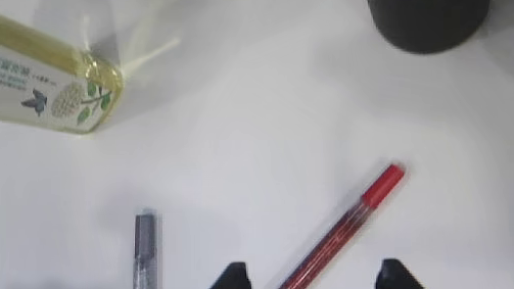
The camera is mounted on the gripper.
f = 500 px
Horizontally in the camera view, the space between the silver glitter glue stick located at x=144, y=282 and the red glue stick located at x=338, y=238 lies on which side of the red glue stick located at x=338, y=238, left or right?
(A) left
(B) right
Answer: A
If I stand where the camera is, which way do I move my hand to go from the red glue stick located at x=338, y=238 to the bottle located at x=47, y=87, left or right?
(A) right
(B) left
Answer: B
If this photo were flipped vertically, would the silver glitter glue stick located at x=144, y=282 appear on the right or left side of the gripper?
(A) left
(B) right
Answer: A
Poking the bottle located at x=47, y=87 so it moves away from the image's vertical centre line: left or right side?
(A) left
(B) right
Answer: B
